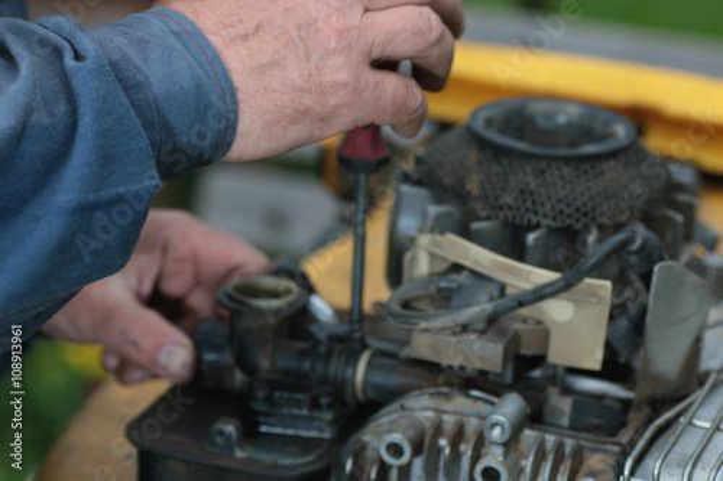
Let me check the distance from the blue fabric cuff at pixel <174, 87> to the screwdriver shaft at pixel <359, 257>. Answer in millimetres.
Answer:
around 204 mm
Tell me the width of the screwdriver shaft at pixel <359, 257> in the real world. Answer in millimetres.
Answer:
around 6 mm
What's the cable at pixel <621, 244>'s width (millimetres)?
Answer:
around 9 mm
